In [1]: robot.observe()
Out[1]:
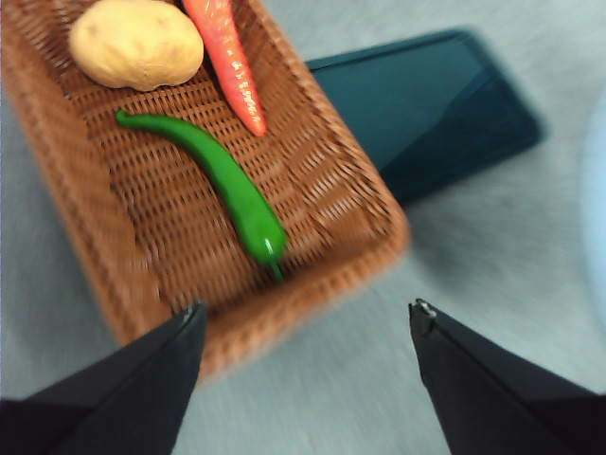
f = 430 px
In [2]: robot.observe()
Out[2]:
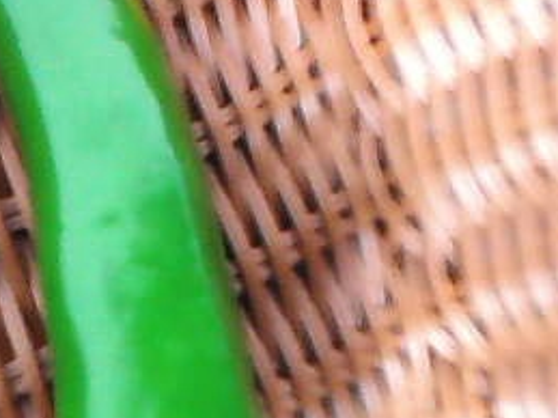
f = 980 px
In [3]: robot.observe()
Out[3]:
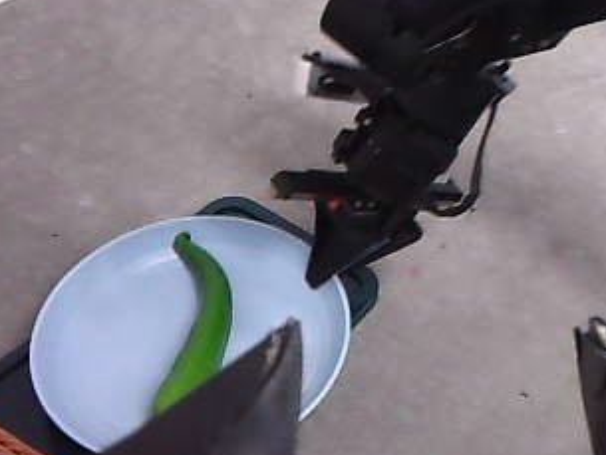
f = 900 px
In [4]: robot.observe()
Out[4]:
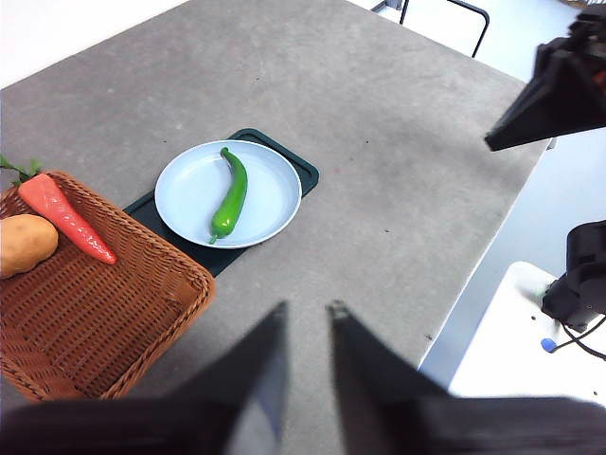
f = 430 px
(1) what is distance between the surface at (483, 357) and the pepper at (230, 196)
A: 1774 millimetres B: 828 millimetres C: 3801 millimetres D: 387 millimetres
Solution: D
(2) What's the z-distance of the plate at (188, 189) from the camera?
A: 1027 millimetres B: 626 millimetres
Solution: B
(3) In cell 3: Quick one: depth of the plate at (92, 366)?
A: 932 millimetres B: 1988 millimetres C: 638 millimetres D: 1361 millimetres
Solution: C
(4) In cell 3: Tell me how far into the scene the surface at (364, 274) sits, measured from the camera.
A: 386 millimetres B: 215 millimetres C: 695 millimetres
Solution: C
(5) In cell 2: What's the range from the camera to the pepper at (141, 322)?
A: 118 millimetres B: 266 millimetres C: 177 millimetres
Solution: A
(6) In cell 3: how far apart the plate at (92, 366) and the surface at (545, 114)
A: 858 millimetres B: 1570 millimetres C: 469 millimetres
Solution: C
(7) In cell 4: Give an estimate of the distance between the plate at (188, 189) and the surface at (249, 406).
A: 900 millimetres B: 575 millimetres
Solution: B
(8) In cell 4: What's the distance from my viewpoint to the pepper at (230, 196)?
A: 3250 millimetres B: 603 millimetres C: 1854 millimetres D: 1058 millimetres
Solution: B
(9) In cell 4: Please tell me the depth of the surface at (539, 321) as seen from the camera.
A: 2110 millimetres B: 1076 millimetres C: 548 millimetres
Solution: C
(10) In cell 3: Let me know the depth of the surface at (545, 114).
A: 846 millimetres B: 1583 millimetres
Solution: A
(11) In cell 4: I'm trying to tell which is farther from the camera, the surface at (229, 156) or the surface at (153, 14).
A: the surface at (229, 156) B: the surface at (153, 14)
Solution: B
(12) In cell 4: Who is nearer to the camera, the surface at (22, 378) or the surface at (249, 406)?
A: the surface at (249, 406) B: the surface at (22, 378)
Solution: A
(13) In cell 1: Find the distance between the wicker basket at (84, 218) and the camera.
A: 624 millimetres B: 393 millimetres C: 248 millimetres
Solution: C
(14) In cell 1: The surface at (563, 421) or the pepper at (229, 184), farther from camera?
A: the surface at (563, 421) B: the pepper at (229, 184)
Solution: B
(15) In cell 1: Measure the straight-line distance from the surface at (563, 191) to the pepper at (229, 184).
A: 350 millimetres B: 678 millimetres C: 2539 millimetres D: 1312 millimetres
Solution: A
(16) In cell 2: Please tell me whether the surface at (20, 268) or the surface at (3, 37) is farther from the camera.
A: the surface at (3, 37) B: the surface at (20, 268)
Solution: B
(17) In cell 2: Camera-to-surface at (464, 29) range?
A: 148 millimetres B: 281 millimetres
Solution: A
